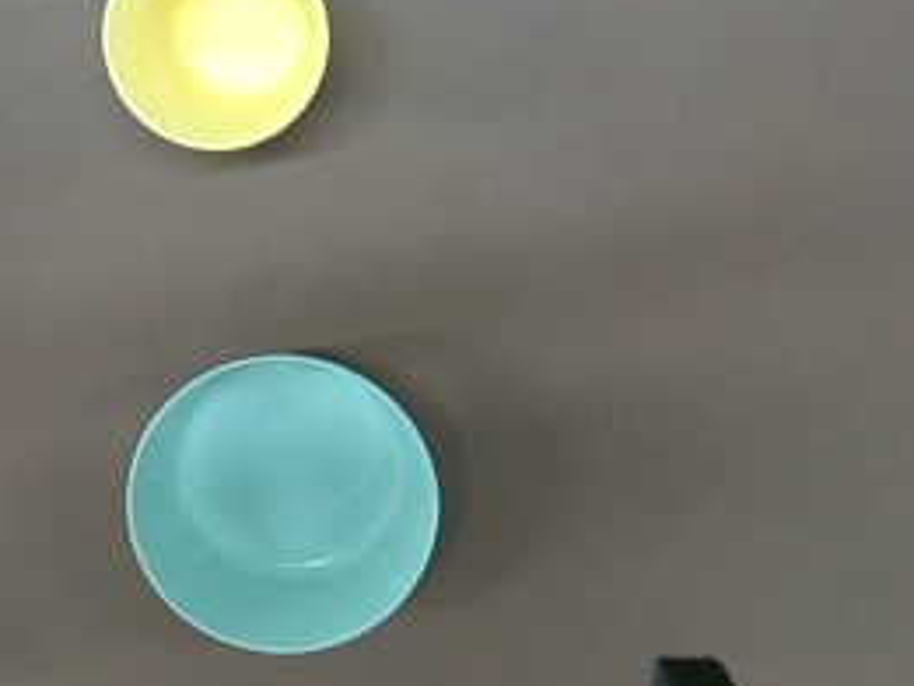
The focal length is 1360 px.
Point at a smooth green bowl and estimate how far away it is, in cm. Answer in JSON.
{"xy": [281, 474], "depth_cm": 56.4}
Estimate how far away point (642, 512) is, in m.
0.564
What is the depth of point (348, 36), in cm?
54.0
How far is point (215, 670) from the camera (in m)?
0.581
